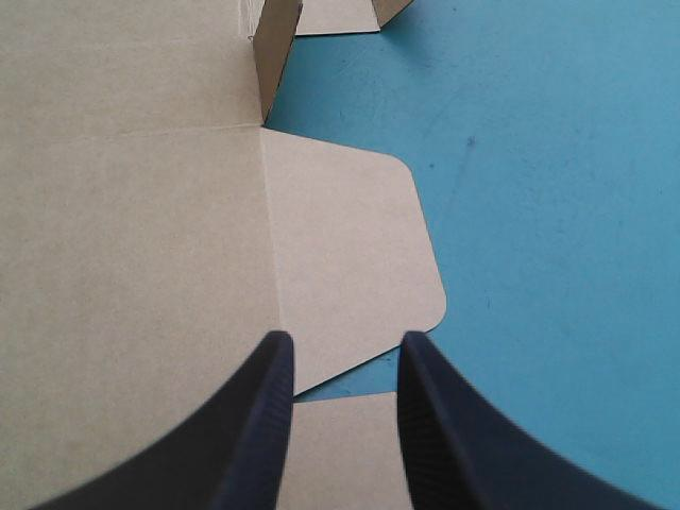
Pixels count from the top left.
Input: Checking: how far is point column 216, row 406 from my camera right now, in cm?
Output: 8.6
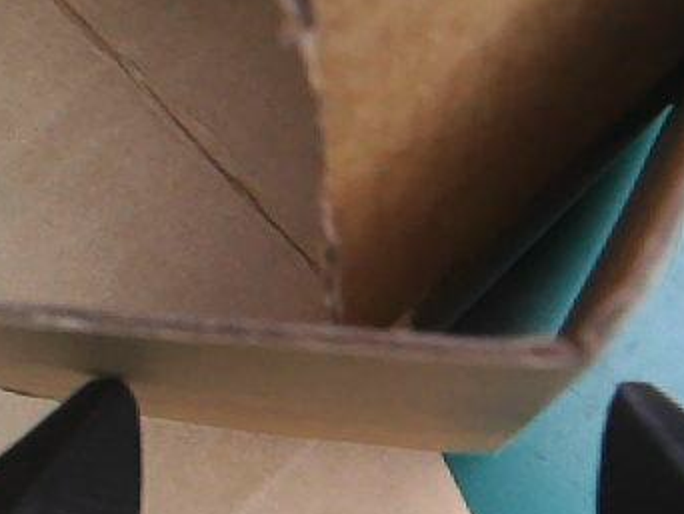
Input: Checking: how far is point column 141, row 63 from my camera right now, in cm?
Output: 27.3
